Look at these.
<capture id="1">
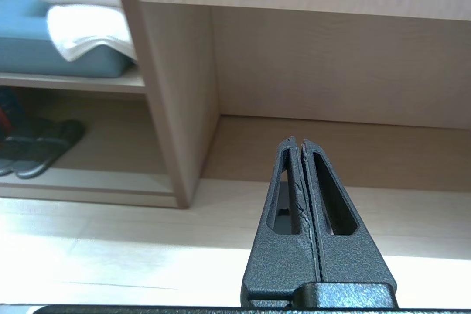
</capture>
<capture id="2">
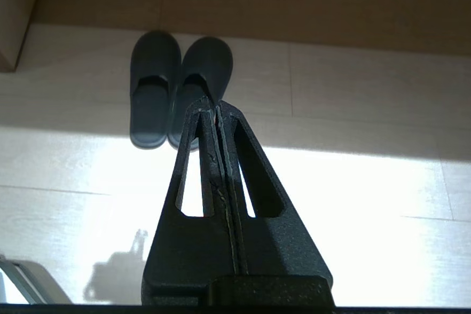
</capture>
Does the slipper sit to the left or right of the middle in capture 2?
left
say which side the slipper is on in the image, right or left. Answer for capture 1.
left
